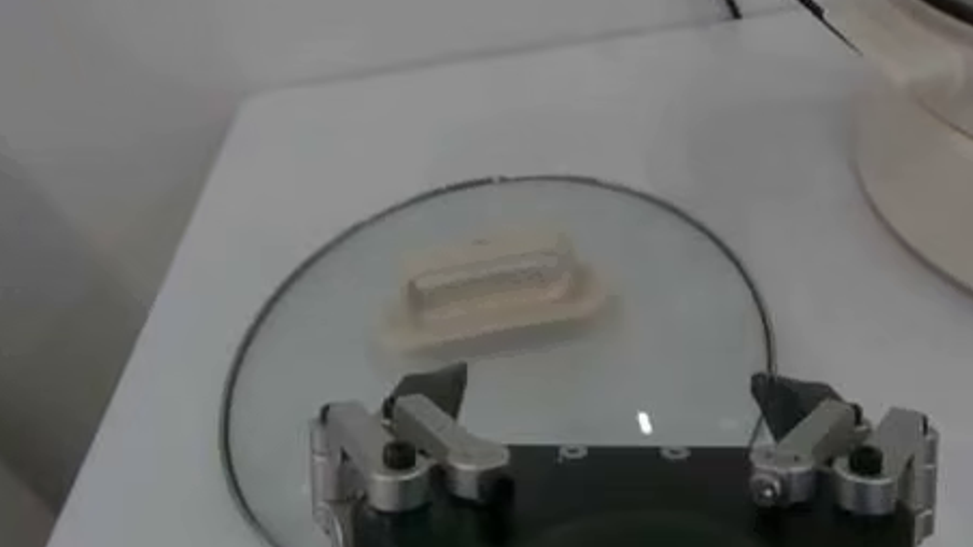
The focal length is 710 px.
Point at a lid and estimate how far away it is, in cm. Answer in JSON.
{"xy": [550, 278], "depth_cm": 34.6}
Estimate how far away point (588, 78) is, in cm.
59.3
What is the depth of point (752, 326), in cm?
36.5
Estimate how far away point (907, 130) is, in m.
0.379
